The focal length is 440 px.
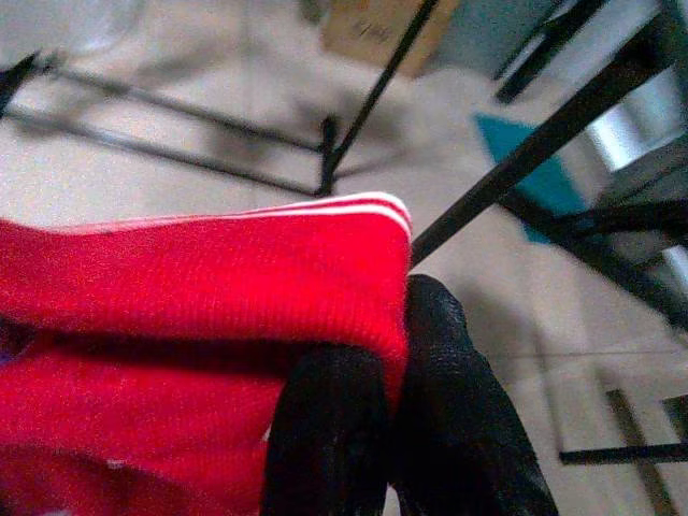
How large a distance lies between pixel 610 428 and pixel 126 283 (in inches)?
43.64

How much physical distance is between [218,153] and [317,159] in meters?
0.22

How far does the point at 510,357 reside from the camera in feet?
3.02

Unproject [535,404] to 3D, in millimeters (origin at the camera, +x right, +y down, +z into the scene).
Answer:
(396, 311, 887)

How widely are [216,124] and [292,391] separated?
989mm

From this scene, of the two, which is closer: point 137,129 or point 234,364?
point 234,364

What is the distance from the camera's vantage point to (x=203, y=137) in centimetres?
93.5

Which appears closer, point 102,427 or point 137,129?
point 102,427

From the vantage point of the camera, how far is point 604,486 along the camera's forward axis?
0.85 metres

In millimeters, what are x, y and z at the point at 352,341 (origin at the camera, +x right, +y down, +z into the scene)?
(1, 13, 63)

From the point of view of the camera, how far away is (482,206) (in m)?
0.49

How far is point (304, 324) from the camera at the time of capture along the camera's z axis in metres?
0.06

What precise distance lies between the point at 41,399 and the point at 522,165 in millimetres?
435

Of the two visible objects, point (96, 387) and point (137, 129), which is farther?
point (137, 129)

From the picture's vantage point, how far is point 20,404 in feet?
0.26

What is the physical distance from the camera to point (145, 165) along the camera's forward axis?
859mm

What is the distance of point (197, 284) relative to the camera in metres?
0.07

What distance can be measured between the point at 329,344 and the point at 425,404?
0.02 metres

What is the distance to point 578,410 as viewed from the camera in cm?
91.8

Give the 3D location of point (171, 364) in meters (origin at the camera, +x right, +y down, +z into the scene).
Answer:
(-0.032, 0.021, 0.081)
